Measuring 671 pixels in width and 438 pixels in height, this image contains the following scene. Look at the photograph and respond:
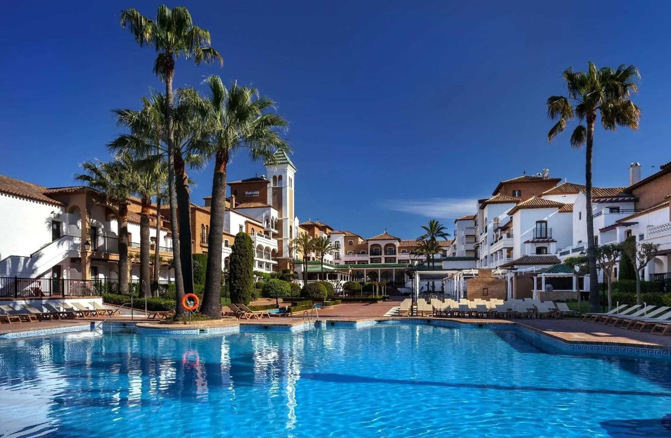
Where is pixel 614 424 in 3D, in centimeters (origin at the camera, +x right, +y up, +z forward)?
(433, -319, 716)

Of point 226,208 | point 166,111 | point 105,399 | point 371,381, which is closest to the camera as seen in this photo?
point 105,399

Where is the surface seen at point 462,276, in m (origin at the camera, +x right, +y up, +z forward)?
(10.02, -4.56, 36.28)

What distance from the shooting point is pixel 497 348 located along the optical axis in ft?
46.5

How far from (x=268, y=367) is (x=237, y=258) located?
17.5 metres

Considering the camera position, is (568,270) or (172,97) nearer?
(172,97)

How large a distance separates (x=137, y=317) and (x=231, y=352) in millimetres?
10631

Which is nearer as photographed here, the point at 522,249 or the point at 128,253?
the point at 128,253

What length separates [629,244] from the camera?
19794 mm

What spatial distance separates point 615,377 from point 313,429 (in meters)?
7.32

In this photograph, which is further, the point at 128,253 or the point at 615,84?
the point at 128,253

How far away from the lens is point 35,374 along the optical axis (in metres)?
10.4

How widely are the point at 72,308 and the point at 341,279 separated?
5162 centimetres

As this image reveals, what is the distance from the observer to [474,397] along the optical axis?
8579mm

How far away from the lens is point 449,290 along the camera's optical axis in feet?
163

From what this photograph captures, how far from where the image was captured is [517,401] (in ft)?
27.4

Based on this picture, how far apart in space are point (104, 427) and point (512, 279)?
3851cm

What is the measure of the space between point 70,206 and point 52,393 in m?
22.1

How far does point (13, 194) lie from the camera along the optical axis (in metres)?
24.1

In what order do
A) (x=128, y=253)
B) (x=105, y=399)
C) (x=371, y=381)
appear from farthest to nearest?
1. (x=128, y=253)
2. (x=371, y=381)
3. (x=105, y=399)

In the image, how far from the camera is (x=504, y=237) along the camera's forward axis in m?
47.4

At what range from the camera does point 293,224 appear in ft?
221

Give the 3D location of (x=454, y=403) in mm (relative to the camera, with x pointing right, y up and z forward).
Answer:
(2142, -3317, 8255)
